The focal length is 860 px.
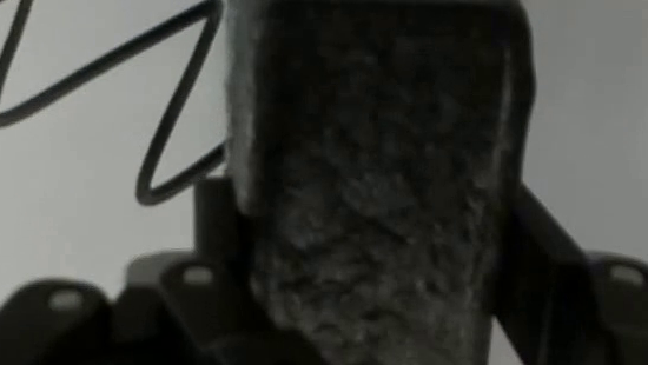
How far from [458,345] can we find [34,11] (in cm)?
11.6

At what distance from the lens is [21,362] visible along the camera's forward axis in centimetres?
10.1

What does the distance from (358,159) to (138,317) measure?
0.155 feet

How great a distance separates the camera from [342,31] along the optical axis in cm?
14.3

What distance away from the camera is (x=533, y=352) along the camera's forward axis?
0.15m

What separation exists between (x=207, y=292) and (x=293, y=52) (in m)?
0.04

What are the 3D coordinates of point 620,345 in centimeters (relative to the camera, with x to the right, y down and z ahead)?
(3.4, 1.9, 10.8)

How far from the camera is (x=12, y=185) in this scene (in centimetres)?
19.3

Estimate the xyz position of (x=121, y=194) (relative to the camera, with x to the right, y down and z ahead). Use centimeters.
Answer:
(-4.7, 0.3, 19.7)

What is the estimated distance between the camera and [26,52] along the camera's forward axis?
19.1cm

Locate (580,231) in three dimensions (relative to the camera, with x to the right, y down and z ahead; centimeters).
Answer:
(6.0, 1.1, 22.0)

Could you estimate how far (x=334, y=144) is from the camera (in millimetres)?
146

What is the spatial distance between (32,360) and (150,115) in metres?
0.10

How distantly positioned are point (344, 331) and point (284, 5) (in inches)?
2.23

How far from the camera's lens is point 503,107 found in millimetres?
150

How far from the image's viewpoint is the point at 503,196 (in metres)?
0.15

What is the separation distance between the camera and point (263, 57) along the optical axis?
0.465 ft
